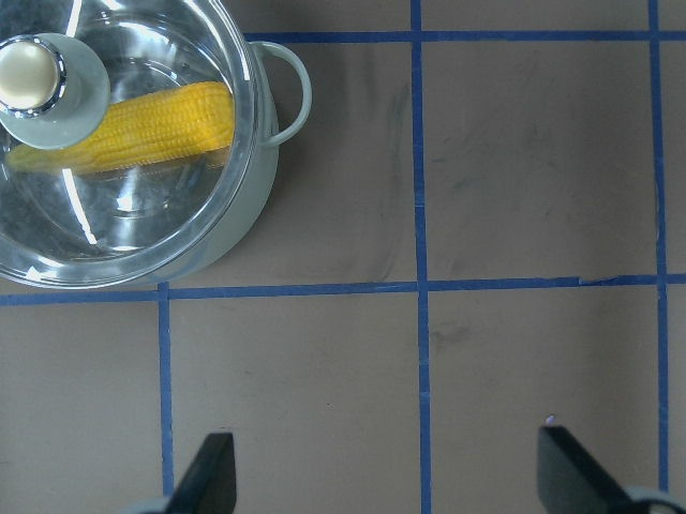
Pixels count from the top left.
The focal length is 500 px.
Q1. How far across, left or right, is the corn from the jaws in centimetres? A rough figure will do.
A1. 13 cm to the left.

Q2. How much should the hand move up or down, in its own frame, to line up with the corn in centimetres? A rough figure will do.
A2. 14 cm up.

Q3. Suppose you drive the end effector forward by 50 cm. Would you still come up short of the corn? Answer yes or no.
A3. No.

